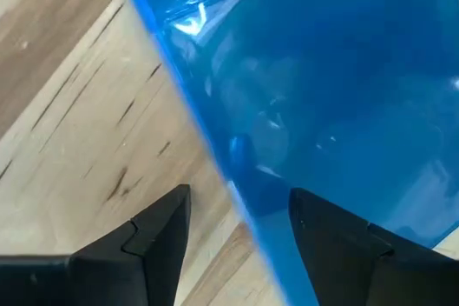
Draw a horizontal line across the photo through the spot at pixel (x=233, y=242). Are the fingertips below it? No
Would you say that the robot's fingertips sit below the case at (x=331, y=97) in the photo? Yes
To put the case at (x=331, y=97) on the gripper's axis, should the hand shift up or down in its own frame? Up
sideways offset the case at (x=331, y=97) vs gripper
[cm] Right by 3.9 cm
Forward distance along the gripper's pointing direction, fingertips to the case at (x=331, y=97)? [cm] Approximately 2.8 cm
